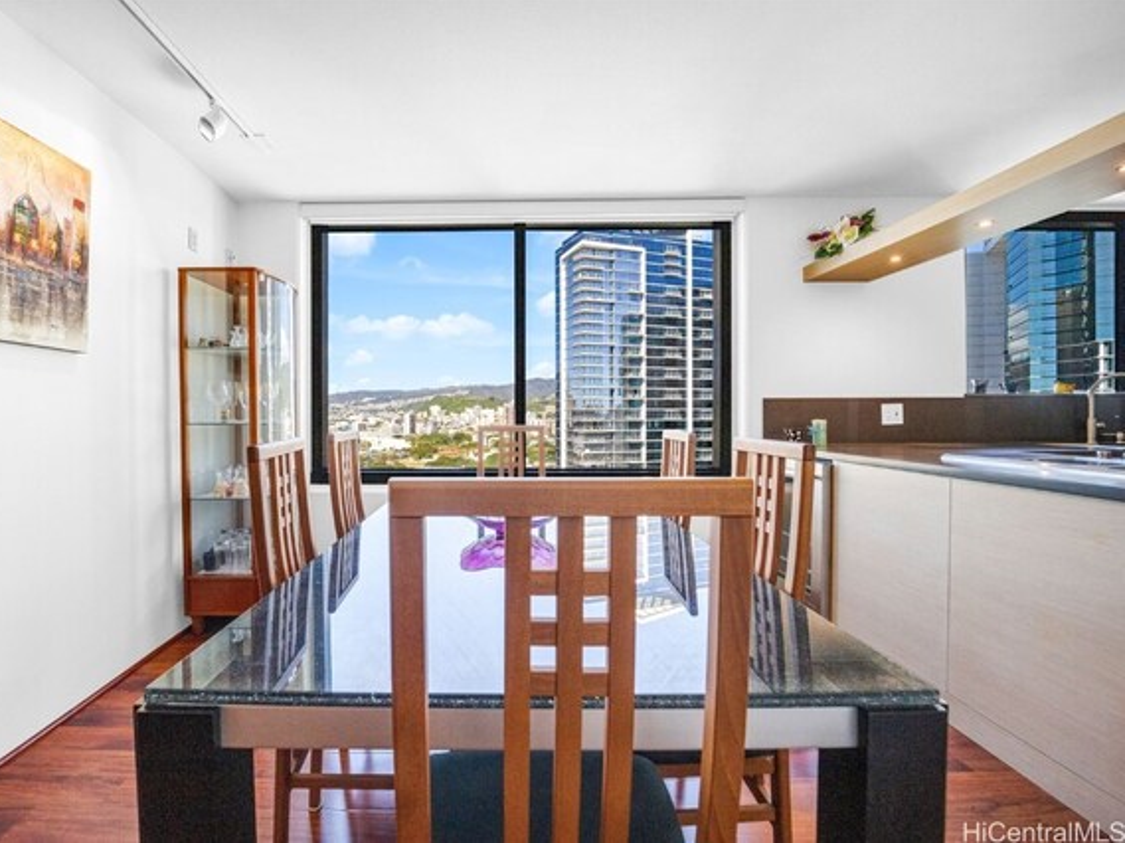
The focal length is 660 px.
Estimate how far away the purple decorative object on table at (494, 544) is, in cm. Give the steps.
Opposite edges: (459, 554), (556, 550)
True span: about 24.4 cm
Span in pixels = sqrt((556 - 459)^2 + (554 - 550)^2) = 97 px
Distance = focal length * true span / span in pixels = 660 * 24.4 / 97 = 166.0 cm
